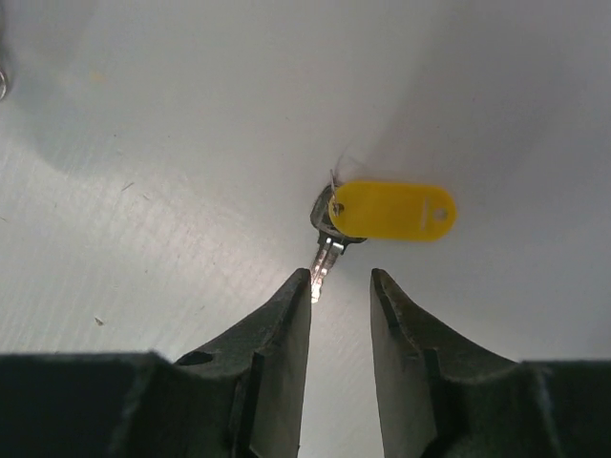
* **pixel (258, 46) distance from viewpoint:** 149mm.
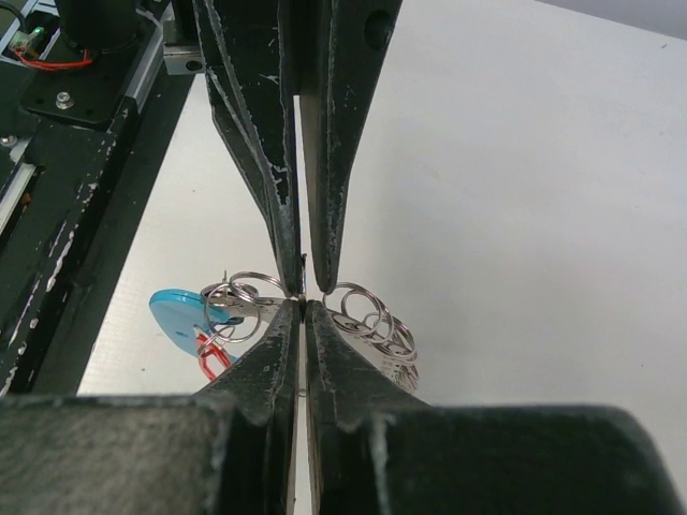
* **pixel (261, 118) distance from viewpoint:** 124mm.
